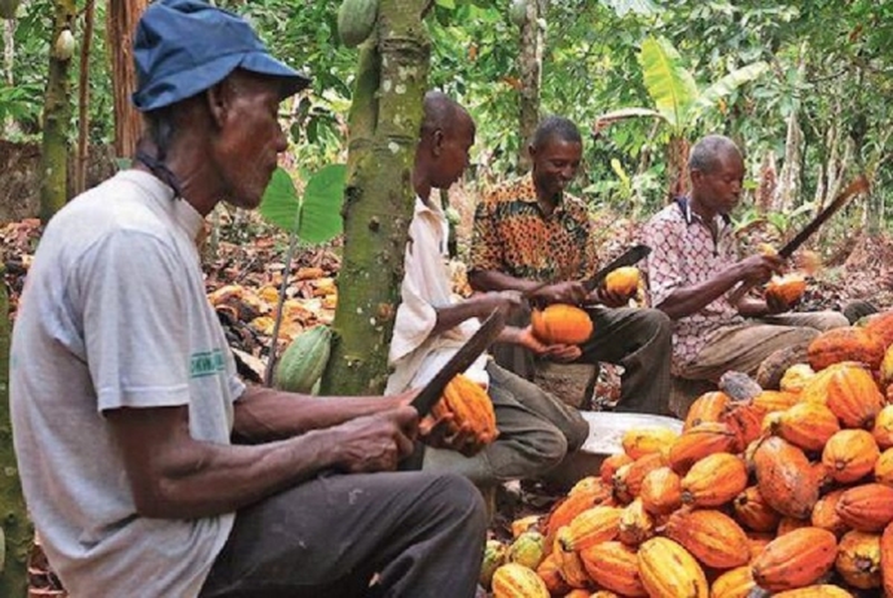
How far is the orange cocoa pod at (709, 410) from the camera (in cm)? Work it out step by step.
Edge pixels: (683, 429), (729, 398)
Real span ≈ 15.7 cm
Span in pixels = √((729 - 683)² + (429 - 398)²) = 55 px
Focal length ≈ 1010 px
Depth = focal length · real span / span in pixels = 1010 · 15.7 / 55 = 288.3 cm
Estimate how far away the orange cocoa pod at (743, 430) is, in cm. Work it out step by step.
Edge pixels: (743, 401), (742, 451)
Real span ≈ 13.0 cm
Span in pixels = √((743 - 742)² + (451 - 401)²) = 50 px
Depth = focal length · real span / span in pixels = 1010 · 13.0 / 50 = 262.6 cm
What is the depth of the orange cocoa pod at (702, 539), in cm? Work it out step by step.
Edge pixels: (678, 510), (746, 564)
Real span ≈ 20.5 cm
Span in pixels = √((746 - 678)² + (564 - 510)²) = 87 px
Depth = focal length · real span / span in pixels = 1010 · 20.5 / 87 = 238.0 cm
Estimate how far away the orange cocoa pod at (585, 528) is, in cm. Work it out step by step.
Edge pixels: (554, 540), (621, 517)
Real span ≈ 18.3 cm
Span in pixels = √((621 - 554)² + (540 - 517)²) = 71 px
Depth = focal length · real span / span in pixels = 1010 · 18.3 / 71 = 260.3 cm
